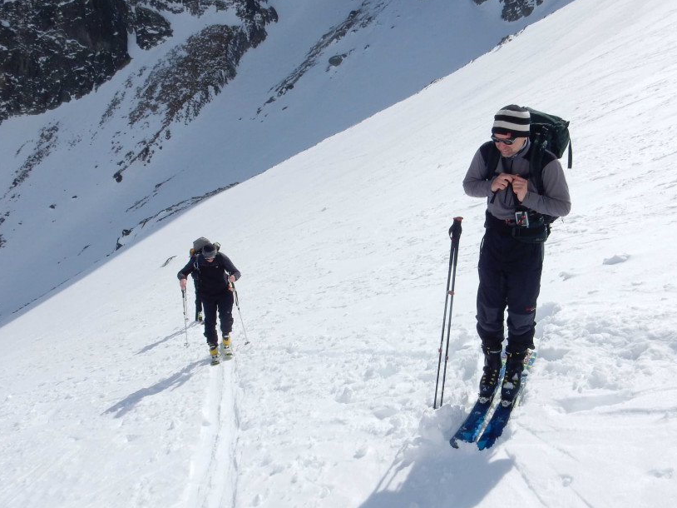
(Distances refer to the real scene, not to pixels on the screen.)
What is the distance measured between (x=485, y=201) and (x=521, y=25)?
54.7m

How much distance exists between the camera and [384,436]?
4417 millimetres

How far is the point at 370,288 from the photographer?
9.69 metres

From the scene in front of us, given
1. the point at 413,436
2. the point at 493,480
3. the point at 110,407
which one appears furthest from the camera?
the point at 110,407

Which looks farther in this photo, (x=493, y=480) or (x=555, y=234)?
(x=555, y=234)

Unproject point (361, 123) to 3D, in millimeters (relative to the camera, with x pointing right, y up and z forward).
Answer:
(1745, 9869, 37261)

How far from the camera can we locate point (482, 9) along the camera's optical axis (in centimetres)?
6203

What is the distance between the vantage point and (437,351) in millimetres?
5728

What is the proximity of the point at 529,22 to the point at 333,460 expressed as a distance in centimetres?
6325

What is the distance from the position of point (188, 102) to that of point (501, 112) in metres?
68.0

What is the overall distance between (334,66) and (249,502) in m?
63.4

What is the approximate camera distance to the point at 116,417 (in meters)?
7.39

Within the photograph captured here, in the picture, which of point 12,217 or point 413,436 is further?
point 12,217

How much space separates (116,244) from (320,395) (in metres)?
45.5

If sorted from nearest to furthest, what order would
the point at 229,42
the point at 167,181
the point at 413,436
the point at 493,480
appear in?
1. the point at 493,480
2. the point at 413,436
3. the point at 167,181
4. the point at 229,42

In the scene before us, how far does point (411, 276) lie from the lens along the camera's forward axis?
9.41 m

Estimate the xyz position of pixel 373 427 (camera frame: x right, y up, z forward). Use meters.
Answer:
(0.33, -1.66, 4.63)

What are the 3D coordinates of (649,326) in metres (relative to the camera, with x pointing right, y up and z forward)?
(2.77, -0.65, 4.32)

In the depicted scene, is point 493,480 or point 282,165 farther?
point 282,165

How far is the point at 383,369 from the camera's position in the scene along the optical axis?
5808 millimetres

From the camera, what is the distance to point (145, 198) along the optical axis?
5588 centimetres

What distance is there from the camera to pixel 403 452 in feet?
13.4

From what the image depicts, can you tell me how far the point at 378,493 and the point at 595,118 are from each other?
13928 mm
